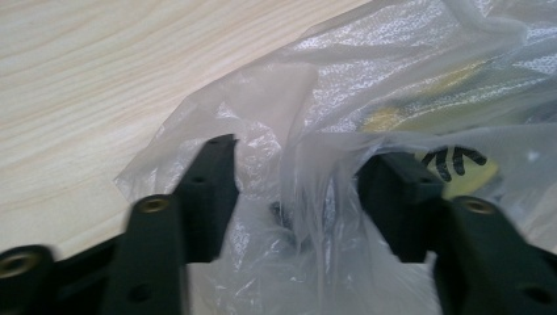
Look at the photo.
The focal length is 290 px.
depth of the spot at pixel (200, 169)
(Unit: cm) A rough figure will do. Spell it out.
Eight centimetres
Which one is less deep in the scene, the spot at pixel (201, 76) or the spot at pixel (143, 211)?
The spot at pixel (143, 211)
Depth comparison between the spot at pixel (8, 160) and the spot at pixel (296, 13): which is farther?
The spot at pixel (296, 13)
Next, the distance between the spot at pixel (201, 76) and the spot at pixel (296, 13). (Unit: cm) A rough figure will do. Spell it out.
Ten centimetres
Depth estimate for the spot at pixel (116, 151), please. (Unit: cm) A rough figure will do. Spell it out.
Eighteen centimetres
Q: distance between the spot at pixel (8, 160) and the spot at pixel (143, 211), in cm? A rough figure will do. Spell it out.
Seventeen centimetres
Let me know the depth of the spot at pixel (151, 91). (Unit: cm) A rough figure will do. Spell it out.
Twenty centimetres
